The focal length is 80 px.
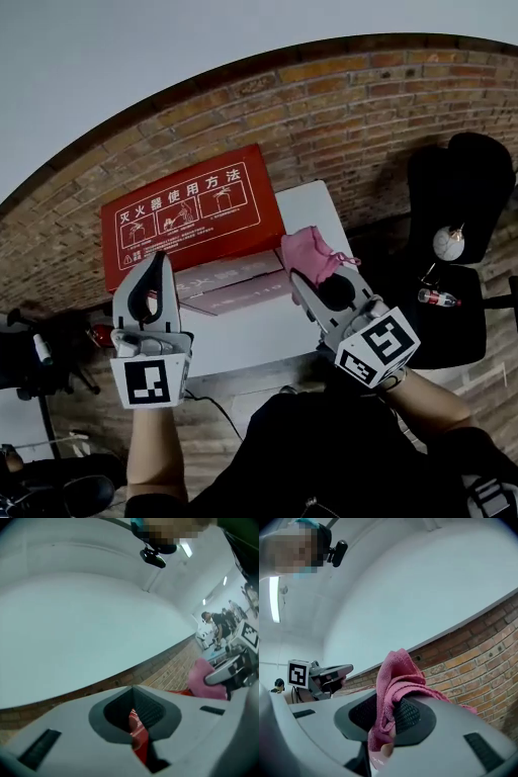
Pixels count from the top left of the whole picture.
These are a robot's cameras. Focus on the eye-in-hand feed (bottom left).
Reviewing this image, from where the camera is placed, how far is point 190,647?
4.638 feet

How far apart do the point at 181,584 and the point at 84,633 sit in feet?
11.276

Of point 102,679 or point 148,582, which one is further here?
point 148,582

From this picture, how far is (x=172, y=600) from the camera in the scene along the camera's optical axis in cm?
254.7

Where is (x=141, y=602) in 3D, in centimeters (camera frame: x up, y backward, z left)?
(64.4, -99.5, -16.7)

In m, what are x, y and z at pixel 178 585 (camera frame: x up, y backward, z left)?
(2.268, -2.008, -1.770)

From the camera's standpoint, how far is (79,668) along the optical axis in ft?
1.034

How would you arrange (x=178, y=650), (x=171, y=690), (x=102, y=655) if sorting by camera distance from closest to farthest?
1. (x=102, y=655)
2. (x=171, y=690)
3. (x=178, y=650)

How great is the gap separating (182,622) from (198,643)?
1.183 m

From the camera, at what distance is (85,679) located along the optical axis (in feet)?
1.009

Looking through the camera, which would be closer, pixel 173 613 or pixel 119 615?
pixel 119 615

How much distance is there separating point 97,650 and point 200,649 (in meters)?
2.782

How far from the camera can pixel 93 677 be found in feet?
1.071

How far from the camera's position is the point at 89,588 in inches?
25.09

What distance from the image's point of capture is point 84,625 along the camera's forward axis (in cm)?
42.9

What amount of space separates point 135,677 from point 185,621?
2.437 meters

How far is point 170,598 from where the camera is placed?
97.54 inches

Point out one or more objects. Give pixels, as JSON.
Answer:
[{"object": "red box", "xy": [139, 738]}]
